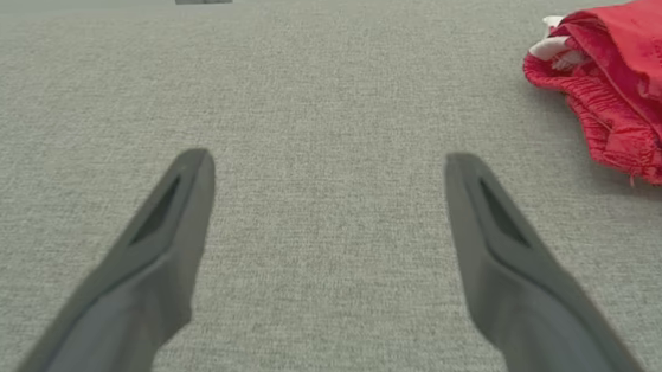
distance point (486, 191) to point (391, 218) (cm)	15
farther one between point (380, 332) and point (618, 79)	point (618, 79)
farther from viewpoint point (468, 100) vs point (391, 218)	point (468, 100)
